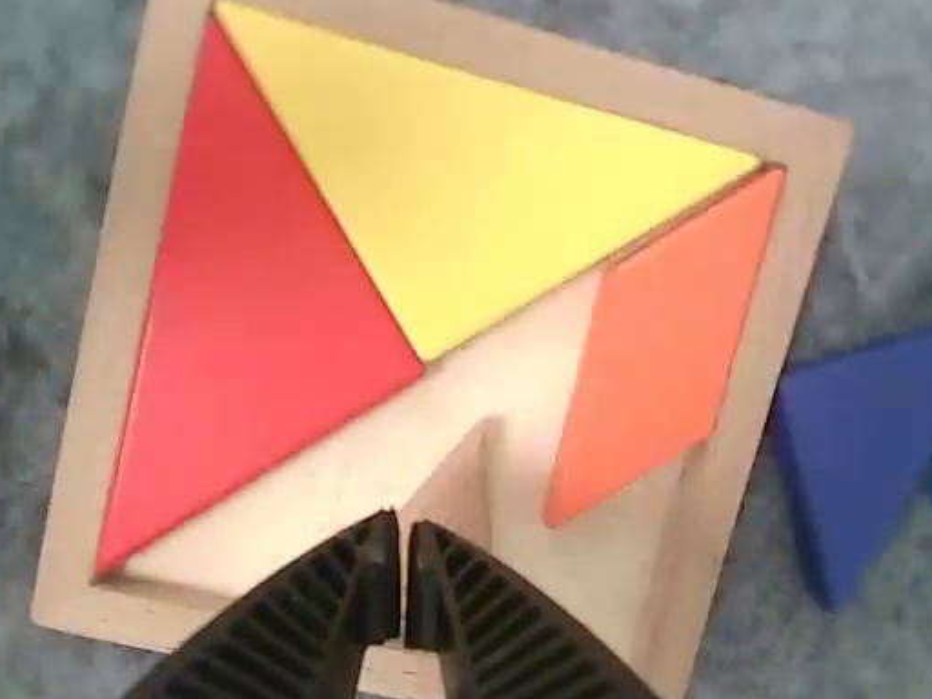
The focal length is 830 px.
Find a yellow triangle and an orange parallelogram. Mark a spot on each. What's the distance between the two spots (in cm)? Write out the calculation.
Yellow triangle: at (465, 172), depth ≈ 14.2 cm
Orange parallelogram: at (663, 354), depth ≈ 14.8 cm
Offset in the image plane ≈ 4.7 cm
Depth offset = 14.8 - 14.2 = 0.6 cm
Total distance = sqrt(offset in the image plane^2 + depth offset^2) = sqrt(4.7^2 + 0.6^2) = 4.7 cm
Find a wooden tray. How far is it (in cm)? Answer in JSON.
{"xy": [117, 335], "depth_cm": 14.4}
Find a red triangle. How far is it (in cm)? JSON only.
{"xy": [246, 354], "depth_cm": 14.5}
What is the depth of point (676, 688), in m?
0.157
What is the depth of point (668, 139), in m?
0.143
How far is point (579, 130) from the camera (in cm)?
14.2
